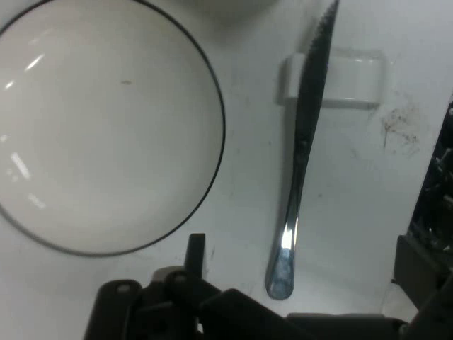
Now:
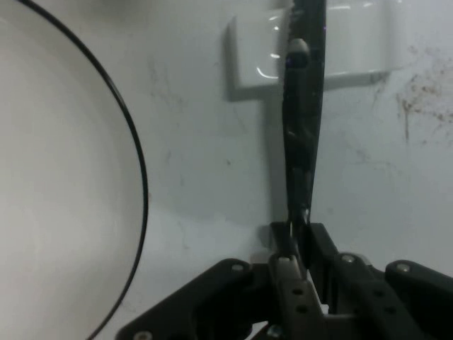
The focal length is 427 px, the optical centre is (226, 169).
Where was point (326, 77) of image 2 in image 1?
[340, 100]
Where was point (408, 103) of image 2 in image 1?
[388, 125]
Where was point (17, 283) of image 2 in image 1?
[124, 196]
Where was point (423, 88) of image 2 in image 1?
[399, 117]
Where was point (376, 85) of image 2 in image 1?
[370, 110]
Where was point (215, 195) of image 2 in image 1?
[257, 162]
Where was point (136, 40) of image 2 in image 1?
[228, 58]
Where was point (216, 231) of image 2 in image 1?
[253, 185]
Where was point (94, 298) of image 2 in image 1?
[170, 214]
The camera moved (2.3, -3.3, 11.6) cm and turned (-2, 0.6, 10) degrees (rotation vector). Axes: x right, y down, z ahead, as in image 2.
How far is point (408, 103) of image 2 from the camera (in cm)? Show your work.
In image 1: (388, 125)
Lens distortion: small
Without the rotation = (388, 125) rotated by (2, -0.6, -10) degrees = (372, 83)
Parallax in x = 372 − 408 = -36 px
Pixels from centre = 372 − 226 = 146 px
Depth = (focal length × move right − pixels from centre × move ahead) ÷ parallax = (427 × 2.3 − 146 × 11.6) ÷ (-36) = (982.1 − 1693.6) ÷ (-36) = -711.5 ÷ (-36) = 19.8 cm
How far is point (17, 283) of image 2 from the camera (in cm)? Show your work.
In image 1: (124, 196)
Lens distortion: small
Without the rotation = (124, 196) rotated by (2, -0.6, -10) degrees = (124, 199)
Parallax in x = 124 − 17 = 107 px
Pixels from centre = 124 − 226 = -102 px
Depth = (focal length × move right − pixels from centre × move ahead) ÷ parallax = (427 × 2.3 − (-102) × 11.6) ÷ 107 = (982.1 − (-1183.2)) ÷ 107 = 2165.3 ÷ 107 = 20.2 cm
